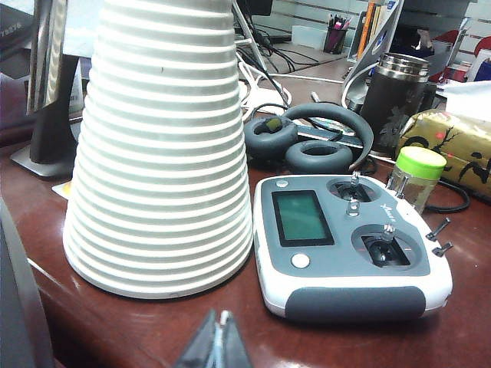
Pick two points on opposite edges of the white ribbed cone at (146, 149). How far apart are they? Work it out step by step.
Real span ≈ 12.6 cm
Opposite edges: (77, 149), (245, 149)
Span in pixels = 245 - 77 = 168 px
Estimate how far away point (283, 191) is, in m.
0.352
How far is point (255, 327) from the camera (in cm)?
26.2
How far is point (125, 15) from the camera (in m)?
0.209
